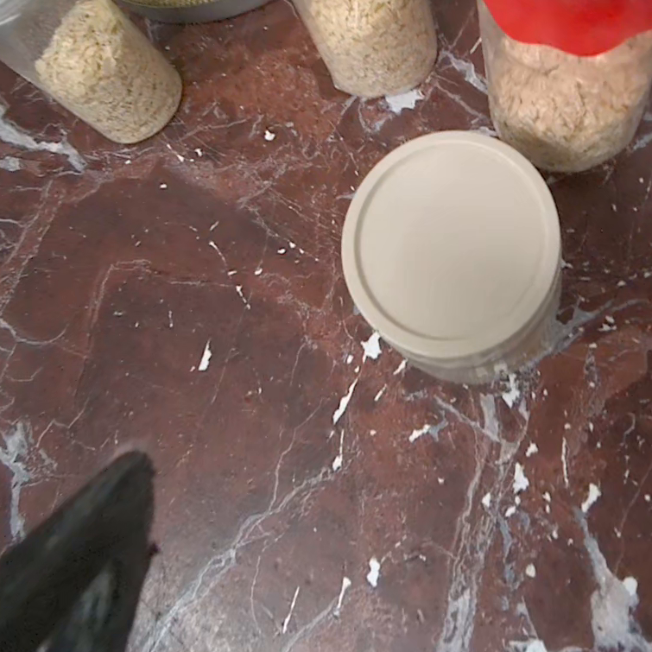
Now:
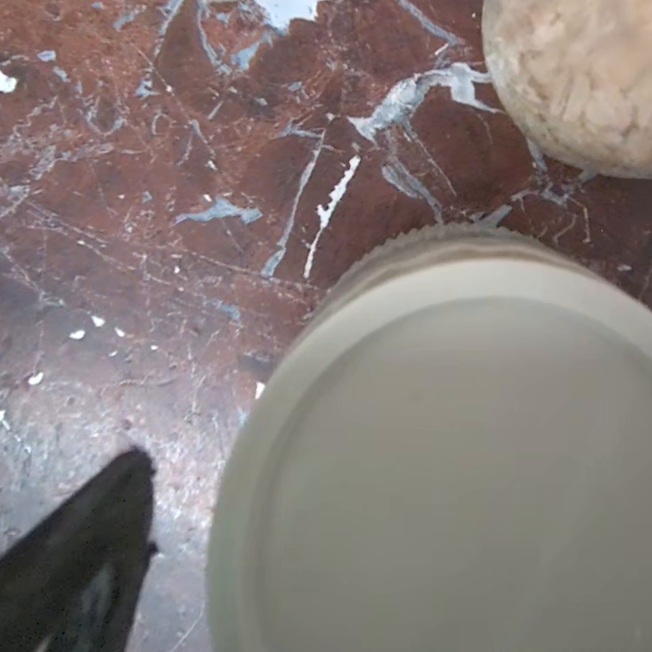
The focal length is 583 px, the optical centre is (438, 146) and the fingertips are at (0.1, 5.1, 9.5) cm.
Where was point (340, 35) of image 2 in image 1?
[424, 115]
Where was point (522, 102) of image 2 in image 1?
[502, 125]
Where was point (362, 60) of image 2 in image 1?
[434, 125]
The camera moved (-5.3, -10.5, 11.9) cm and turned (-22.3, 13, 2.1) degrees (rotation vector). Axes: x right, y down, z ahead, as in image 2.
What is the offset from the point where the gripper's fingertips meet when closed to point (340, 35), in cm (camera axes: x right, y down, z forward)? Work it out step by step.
Same point in image 1: (424, 115)
Lens distortion: small
Corrected for the turn = (424, 115) rotated by (22.3, -13, -2.1) degrees = (272, -133)
Shift in y = -133 - 35 = -168 px
Pixels from centre = -133 - 146 = -279 px
Depth = (focal length · move down - pixels from centre · move ahead) / shift = (583 · (-10.5) - (-279) · 11.9) / (-168) = (-6121.5 - (-3320.1)) / (-168) = -2801.4 / (-168) = 16.7 cm
Right of the camera ≈ -2.8 cm
Down from the camera ≈ -3.0 cm
From the fingertips = (right, down, depth) - fingertips = (-2.8, -3.0, 16.7) - (0.1, 5.1, 9.5) = (-2.9, -8.1, 7.2) cm
Between the fingers? no
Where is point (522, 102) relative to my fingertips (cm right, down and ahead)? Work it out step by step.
Same point in image 1: (502, 125)
Lens distortion: small
Corrected for the turn = (502, 125) rotated by (22.3, -13, -2.1) degrees = (362, -119)
Shift in y = -119 - 102 = -221 px
Pixels from centre = -119 - 146 = -265 px
Depth = (focal length · move down - pixels from centre · move ahead) / shift = (583 · (-10.5) - (-265) · 11.9) / (-221) = (-6121.5 - (-3153.5)) / (-221) = -2968 / (-221) = 13.4 cm
Right of the camera = (x - centre x) · depth / focal length = (522 - 438) · 13.4 / 583 = 1.9 cm
Down from the camera = (y - centre y) · depth / focal length = (102 - 146) · 13.4 / 583 = -1.0 cm
From the fingertips = (right, down, depth) - fingertips = (1.9, -1.0, 13.4) - (0.1, 5.1, 9.5) = (1.8, -6.1, 3.9) cm
Between the fingers? no
